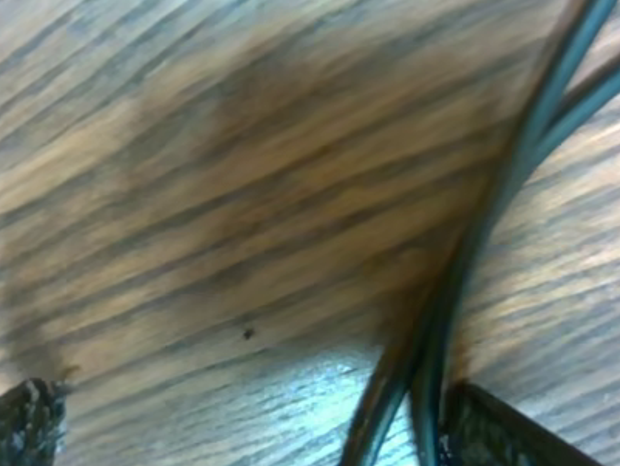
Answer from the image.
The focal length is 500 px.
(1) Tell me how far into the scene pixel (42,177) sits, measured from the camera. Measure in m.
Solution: About 0.083 m
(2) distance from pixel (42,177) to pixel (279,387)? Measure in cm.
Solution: About 5.9 cm
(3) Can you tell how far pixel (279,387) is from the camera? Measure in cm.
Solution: About 9.8 cm
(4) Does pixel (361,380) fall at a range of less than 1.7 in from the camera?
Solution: No
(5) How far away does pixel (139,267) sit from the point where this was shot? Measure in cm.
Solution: About 8.9 cm
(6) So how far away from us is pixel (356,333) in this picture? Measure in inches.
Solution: About 3.7 in
